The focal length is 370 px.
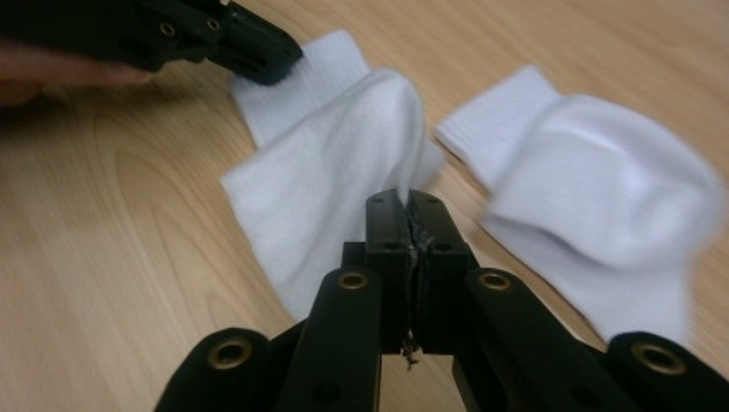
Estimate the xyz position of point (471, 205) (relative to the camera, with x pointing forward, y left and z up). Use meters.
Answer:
(0.174, -0.051, 0.001)

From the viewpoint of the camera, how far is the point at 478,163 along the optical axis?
176 millimetres

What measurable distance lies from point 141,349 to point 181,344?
0.050 feet

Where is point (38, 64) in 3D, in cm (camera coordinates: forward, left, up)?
(13.4, 11.7, 5.2)

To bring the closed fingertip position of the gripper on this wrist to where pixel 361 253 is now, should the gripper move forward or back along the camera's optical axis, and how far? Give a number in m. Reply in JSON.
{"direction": "back", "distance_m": 0.025}

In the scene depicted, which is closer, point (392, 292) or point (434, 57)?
point (392, 292)

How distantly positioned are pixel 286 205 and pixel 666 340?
0.434ft

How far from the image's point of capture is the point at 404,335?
0.084 metres

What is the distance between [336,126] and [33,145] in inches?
6.13

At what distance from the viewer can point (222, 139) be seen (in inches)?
7.35

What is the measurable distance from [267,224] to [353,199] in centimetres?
4.8

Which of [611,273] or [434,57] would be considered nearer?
[611,273]

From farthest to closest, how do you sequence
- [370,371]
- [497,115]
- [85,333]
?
1. [497,115]
2. [85,333]
3. [370,371]

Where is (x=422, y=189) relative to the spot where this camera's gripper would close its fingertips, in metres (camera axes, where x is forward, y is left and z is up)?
(0.065, -0.019, 0.016)

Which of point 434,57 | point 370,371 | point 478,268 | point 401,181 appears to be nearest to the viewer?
point 370,371

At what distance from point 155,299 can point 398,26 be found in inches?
7.61

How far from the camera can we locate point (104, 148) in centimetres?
18.3

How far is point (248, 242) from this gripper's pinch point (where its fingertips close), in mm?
80

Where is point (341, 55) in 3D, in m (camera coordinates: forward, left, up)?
(0.200, 0.012, 0.082)

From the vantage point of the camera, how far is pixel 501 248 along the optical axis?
166 millimetres

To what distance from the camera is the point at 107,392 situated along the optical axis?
5.51 inches

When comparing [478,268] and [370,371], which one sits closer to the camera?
[370,371]

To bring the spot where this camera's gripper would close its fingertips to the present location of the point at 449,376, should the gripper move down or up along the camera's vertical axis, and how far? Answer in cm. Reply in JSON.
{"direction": "down", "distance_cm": 5.7}

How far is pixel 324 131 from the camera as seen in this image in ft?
0.521

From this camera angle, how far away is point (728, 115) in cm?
19.9

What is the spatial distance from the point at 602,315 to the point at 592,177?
57 millimetres

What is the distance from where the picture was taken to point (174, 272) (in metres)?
0.159
